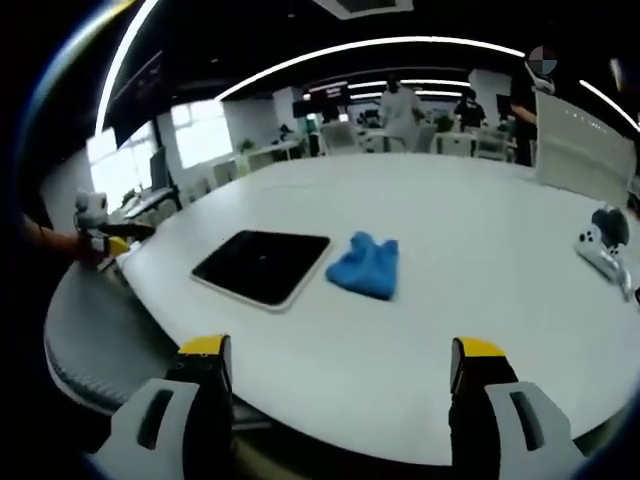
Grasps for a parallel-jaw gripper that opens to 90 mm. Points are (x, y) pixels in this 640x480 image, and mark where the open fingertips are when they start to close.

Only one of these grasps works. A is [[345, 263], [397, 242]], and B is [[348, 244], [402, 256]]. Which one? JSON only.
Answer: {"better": "B", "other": "slips"}

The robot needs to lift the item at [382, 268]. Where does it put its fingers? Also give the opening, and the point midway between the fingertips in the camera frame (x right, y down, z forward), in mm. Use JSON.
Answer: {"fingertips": [[344, 249], [402, 261]], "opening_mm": 90, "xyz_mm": [58, 14, 296]}

